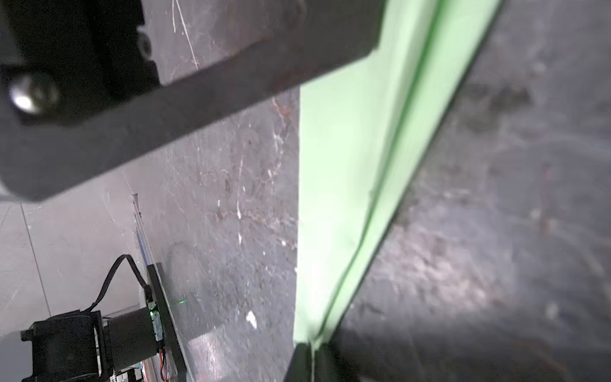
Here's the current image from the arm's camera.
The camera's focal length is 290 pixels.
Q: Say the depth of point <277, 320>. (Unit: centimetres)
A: 12.3 centimetres.
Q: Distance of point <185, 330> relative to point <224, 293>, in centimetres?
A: 16.6 centimetres.
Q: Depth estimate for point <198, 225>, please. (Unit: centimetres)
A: 21.0 centimetres.
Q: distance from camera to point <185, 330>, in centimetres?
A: 30.6 centimetres.
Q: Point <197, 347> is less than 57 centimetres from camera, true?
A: Yes.
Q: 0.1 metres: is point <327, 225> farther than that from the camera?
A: No.
